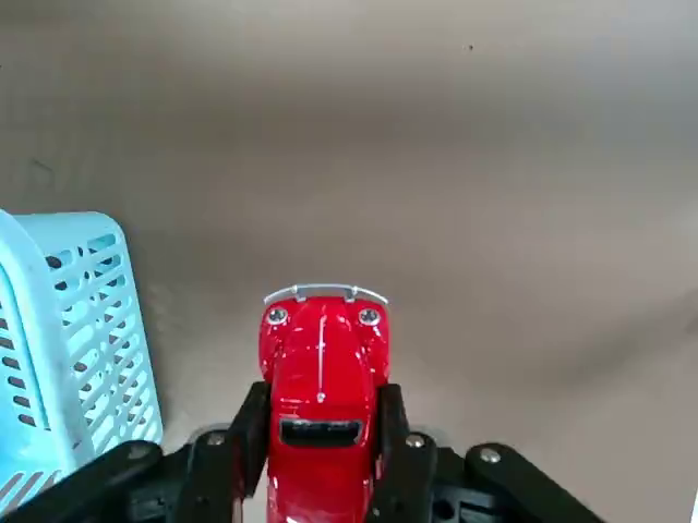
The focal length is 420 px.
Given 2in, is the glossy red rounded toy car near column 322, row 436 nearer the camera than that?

No

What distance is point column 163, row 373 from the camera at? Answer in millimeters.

432mm

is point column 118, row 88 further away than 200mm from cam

Yes

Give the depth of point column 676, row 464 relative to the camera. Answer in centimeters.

48.2cm

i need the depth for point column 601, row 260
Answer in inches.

16.5in

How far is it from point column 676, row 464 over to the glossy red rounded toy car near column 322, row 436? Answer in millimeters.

551mm

